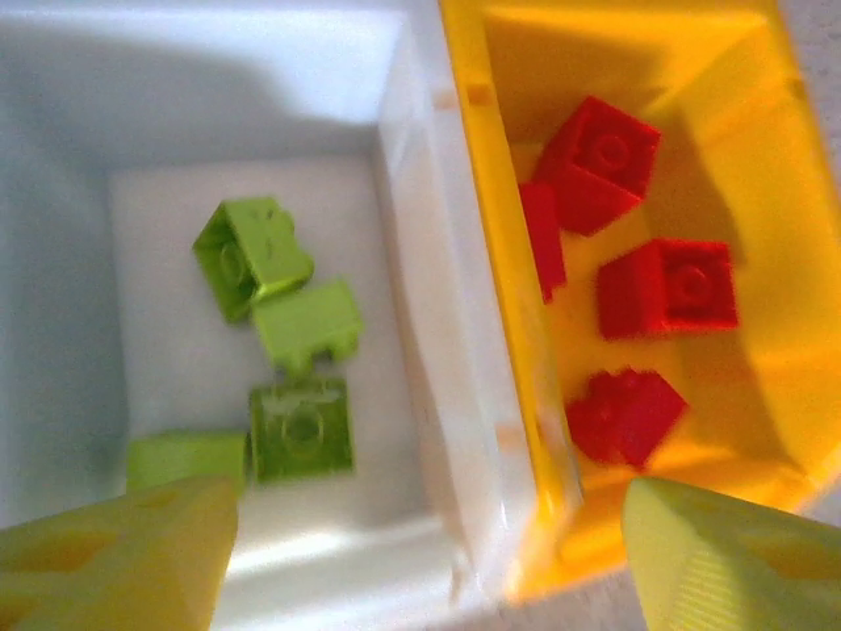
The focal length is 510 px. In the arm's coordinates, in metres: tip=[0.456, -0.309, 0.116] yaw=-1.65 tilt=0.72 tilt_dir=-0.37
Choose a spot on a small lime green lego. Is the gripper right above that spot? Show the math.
Small lime green lego: at (298, 420)
Going straight down, the gripper lands at: (363, 463)
Offset right in the picture ≈ -0.023 m
Offset up in the picture ≈ 0.015 m
Picture right, in the arm's axes = (cos(yaw), sin(yaw)) = (cos(-1.65), sin(-1.65)) = (-0.079, -0.997)
Picture up, in the arm's axes = (-sin(yaw), cos(yaw)) = (0.997, -0.079)
Move = offset right × picture right + offset up × picture up = -0.023 × (-0.079, -0.997) + 0.015 × (0.997, -0.079) = (0.017, 0.022) m
New position = tip + move = (0.456, -0.309) + (0.017, 0.022) = (0.473, -0.287) m
Length of the move = √(0.017² + 0.022²) = 0.028 m
Lined up (within 0.02 m)? 0.028 ≥ 0.02, so no
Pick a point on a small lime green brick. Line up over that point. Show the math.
Small lime green brick: at (171, 456)
Going straight down, the gripper lands at: (363, 463)
Offset right in the picture ≈ -0.059 m
Offset up in the picture ≈ 0.004 m
Picture right, in the arm's axes = (cos(yaw), sin(yaw)) = (cos(-1.65), sin(-1.65)) = (-0.079, -0.997)
Picture up, in the arm's axes = (-sin(yaw), cos(yaw)) = (0.997, -0.079)
Move = offset right × picture right + offset up × picture up = -0.059 × (-0.079, -0.997) + 0.004 × (0.997, -0.079) = (0.009, 0.059) m
New position = tip + move = (0.456, -0.309) + (0.009, 0.059) = (0.465, -0.250) m
Length of the move = √(0.009² + 0.059²) = 0.060 m
Lined up to begin with (within 0.02 m)? 0.060 ≥ 0.02, so no
